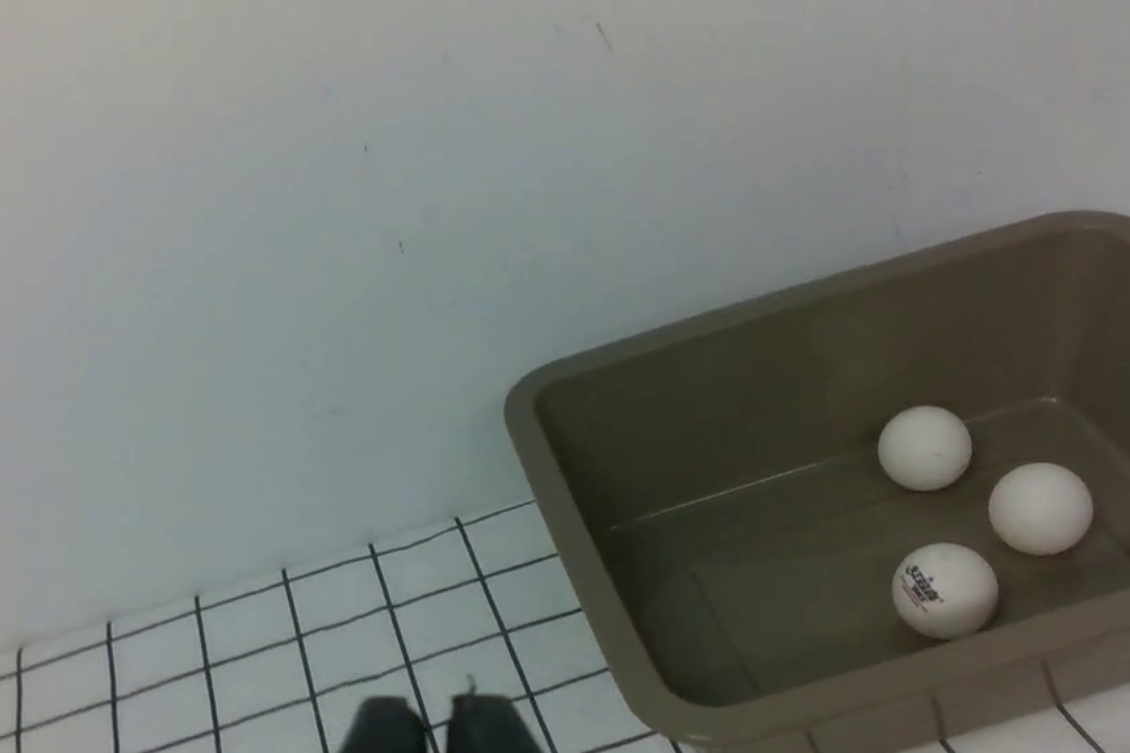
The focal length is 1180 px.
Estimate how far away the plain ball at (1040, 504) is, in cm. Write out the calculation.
Real size ~ 4.0 cm
Edges: (1040, 463), (1040, 555)
Apparent size = 555 - 463 = 92 px
Depth = focal length * real size / apparent size = 1180 * 4.0 / 92 = 51.3 cm
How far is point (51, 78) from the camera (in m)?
0.45
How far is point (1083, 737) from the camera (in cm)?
45.8
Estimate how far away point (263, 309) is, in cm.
52.8
